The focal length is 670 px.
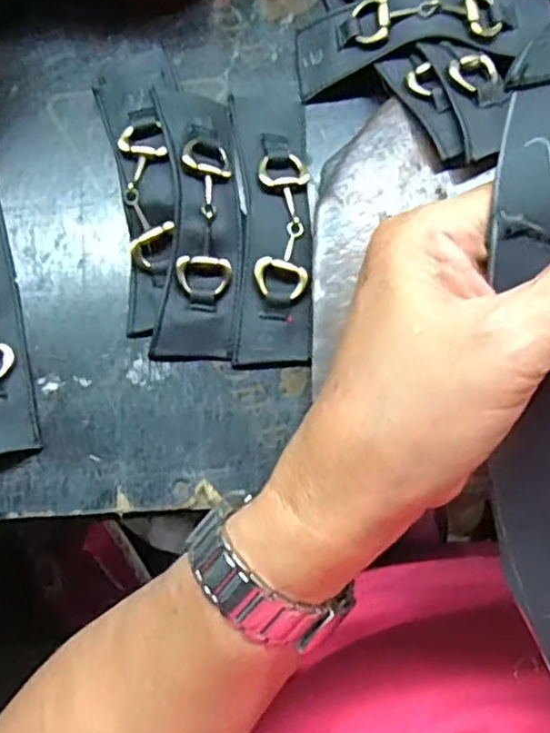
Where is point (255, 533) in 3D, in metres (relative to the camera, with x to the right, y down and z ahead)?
(-0.006, 0.050, 0.197)

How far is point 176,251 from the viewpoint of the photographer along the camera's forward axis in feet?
1.02

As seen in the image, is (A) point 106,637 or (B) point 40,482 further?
(B) point 40,482

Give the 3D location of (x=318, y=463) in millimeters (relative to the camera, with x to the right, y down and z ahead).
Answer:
(12, 27, 184)

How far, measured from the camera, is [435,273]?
184 mm

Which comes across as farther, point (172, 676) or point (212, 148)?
point (212, 148)

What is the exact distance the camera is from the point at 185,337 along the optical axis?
30.9 centimetres

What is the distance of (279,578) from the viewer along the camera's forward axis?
19.2 centimetres

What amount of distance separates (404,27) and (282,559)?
0.26m

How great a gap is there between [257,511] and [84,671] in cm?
9.2

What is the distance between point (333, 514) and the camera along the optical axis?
18.1cm

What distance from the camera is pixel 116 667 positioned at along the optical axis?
22.0 centimetres

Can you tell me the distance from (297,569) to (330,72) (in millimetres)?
251

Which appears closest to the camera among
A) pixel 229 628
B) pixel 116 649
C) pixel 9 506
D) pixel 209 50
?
pixel 229 628

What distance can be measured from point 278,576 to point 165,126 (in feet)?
0.71

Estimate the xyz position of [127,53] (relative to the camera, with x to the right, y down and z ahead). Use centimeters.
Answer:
(-7.5, -16.0, 34.3)

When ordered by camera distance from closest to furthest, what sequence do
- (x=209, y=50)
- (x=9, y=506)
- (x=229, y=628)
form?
(x=229, y=628) → (x=9, y=506) → (x=209, y=50)

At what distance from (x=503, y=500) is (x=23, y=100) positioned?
29.6 cm

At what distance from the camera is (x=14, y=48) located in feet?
1.13

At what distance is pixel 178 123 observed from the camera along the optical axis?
316mm

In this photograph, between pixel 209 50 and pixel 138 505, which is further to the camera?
pixel 209 50

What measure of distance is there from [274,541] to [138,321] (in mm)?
157

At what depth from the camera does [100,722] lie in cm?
21.7
